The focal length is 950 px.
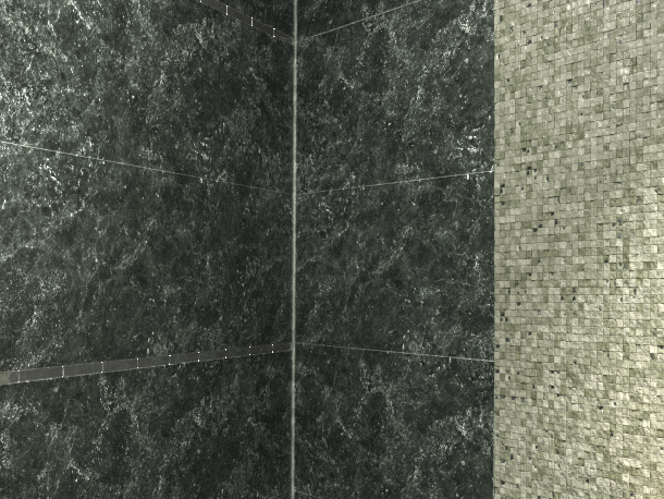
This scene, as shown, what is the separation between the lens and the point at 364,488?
3.18m

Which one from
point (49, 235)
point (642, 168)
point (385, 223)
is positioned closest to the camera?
point (642, 168)

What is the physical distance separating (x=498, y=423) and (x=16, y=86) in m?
1.55

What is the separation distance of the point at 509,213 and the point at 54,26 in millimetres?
1298

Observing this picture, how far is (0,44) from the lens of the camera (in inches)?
92.3

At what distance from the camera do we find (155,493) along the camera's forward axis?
2817mm

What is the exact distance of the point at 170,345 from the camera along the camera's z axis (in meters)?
2.89

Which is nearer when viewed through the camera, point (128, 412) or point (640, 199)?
point (640, 199)

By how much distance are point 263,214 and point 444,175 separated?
76 centimetres

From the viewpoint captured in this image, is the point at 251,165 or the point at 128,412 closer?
the point at 128,412

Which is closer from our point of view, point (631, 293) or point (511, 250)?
point (631, 293)

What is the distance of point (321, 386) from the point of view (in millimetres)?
3397

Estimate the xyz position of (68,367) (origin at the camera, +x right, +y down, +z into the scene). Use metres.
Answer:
(-0.68, 0.31, 2.51)

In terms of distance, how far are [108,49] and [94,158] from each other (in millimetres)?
308

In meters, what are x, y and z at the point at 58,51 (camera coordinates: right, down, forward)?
(-0.69, -0.50, 2.51)

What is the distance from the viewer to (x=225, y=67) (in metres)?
3.18

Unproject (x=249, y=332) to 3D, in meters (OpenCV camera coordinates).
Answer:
(-0.28, 0.29, 3.29)

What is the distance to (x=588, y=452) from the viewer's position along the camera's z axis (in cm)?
242

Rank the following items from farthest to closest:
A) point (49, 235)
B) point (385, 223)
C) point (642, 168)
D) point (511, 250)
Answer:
point (385, 223) → point (511, 250) → point (49, 235) → point (642, 168)

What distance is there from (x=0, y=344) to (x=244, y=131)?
1.25 metres

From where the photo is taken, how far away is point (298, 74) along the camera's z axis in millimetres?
3568

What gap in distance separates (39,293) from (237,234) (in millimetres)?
913

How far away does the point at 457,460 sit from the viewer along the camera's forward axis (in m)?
2.82
